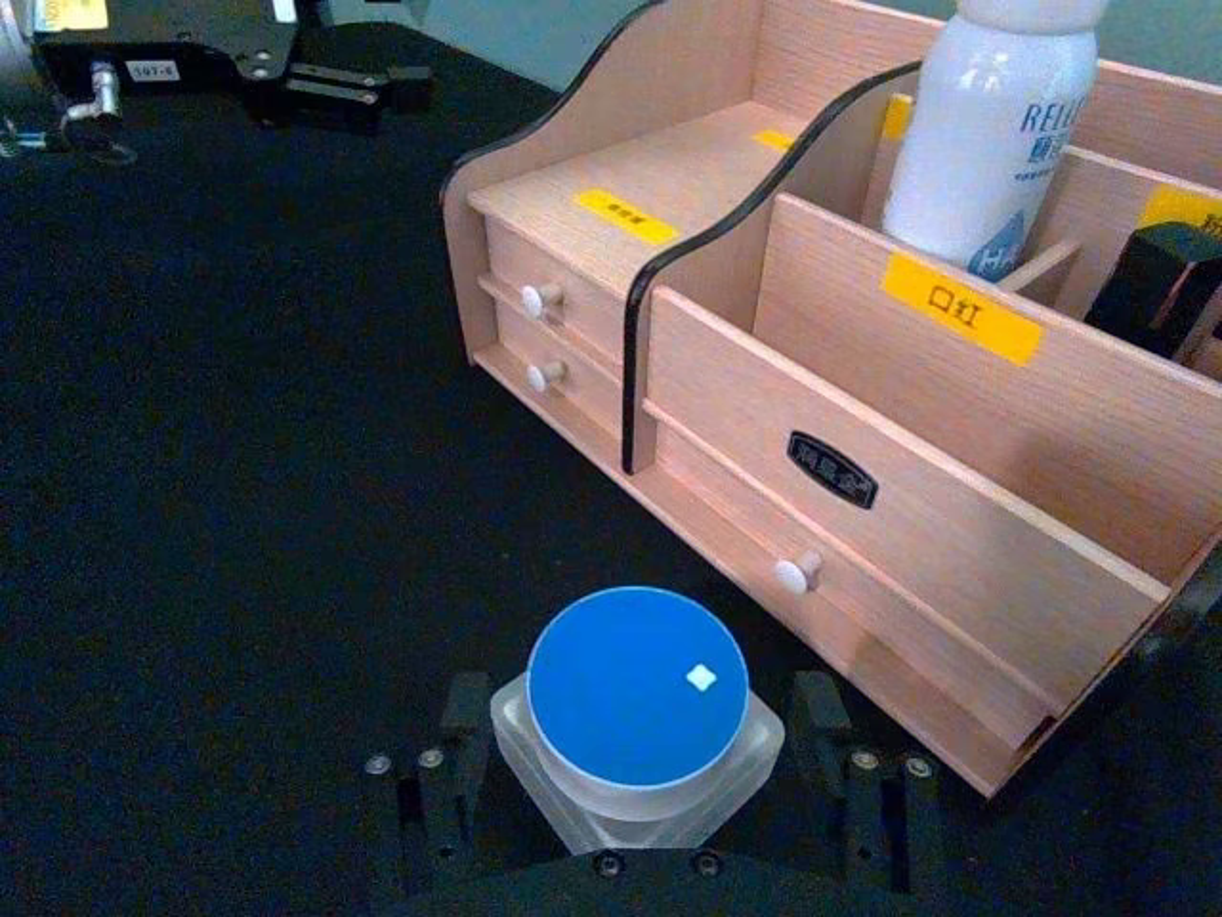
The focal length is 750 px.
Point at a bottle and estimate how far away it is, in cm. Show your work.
Position in the image: (1007, 75)
Edge pixels: (919, 85), (1063, 146)
Apparent size = sqrt((1063 - 919)**2 + (146 - 85)**2) = 156 px
Real size ~ 4.3 cm
Depth = focal length * real size / apparent size = 750 * 4.3 / 156 = 20.7 cm
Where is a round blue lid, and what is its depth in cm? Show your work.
Position in the image: (634, 673)
Edge pixels: (527, 687), (747, 687)
Apparent size = 747 - 527 = 220 px
Real size ~ 5.2 cm
Depth = focal length * real size / apparent size = 750 * 5.2 / 220 = 17.7 cm
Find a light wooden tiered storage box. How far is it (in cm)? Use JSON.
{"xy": [680, 281], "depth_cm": 25.0}
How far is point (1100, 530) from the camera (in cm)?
21.9
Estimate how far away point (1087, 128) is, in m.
0.274
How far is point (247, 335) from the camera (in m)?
0.378
